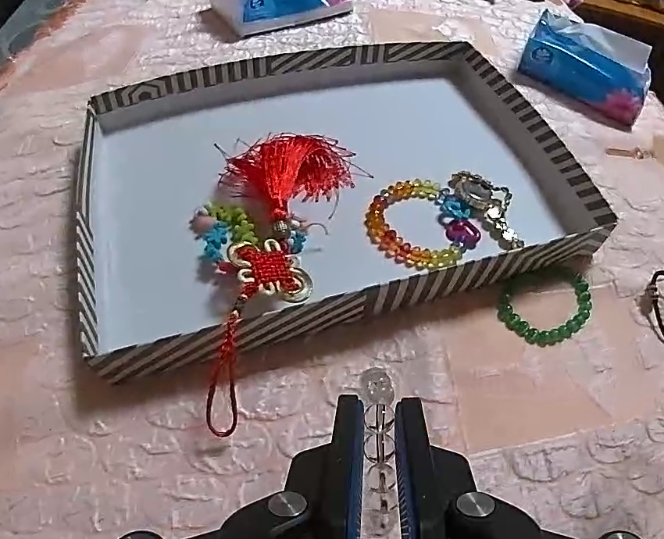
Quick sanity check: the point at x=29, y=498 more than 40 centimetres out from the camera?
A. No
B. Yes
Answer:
A
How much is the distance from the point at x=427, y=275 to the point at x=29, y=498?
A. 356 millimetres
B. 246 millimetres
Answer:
B
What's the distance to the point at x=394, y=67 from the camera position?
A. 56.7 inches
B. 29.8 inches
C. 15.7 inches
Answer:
C
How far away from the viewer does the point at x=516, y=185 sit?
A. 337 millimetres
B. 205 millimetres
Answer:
A
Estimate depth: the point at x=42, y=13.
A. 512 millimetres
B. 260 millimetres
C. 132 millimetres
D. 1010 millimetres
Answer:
A
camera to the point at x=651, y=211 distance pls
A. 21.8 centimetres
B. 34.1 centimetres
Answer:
B
